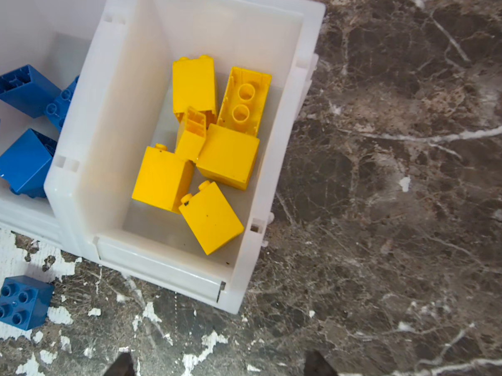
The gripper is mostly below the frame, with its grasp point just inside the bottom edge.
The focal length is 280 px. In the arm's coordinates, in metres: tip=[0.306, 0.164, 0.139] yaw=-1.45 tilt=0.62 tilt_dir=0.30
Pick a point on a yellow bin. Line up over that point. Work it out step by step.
Yellow bin: pixel (209, 2)
Going straight down, the gripper lands at: (233, 311)
Gap right in the picture ≈ -0.009 m
Gap up in the picture ≈ 0.176 m
Picture right, in the arm's axes = (cos(yaw), sin(yaw)) = (cos(-1.45), sin(-1.45)) = (0.121, -0.993)
Picture up, in the arm's axes = (-sin(yaw), cos(yaw)) = (0.993, 0.121)
Move = gap right × picture right + gap up × picture up = -0.009 × (0.121, -0.993) + 0.176 × (0.993, 0.121) = (0.174, 0.030) m
Target = tip + move = (0.306, 0.164) + (0.174, 0.030) = (0.480, 0.194) m
Length of the move = √(0.174² + 0.030²) = 0.177 m
Lined up before the move (within 0.02 m)? 0.177 ≥ 0.02, so no
